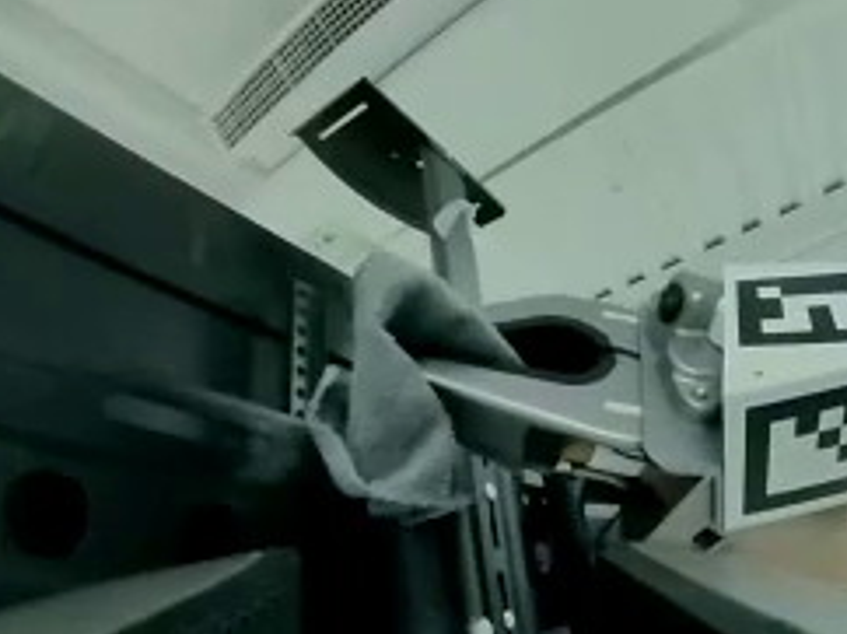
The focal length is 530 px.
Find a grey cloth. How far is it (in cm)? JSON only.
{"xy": [379, 429], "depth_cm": 18.1}
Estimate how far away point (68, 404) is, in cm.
17.4
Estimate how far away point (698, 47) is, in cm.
151.5
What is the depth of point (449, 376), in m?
0.206
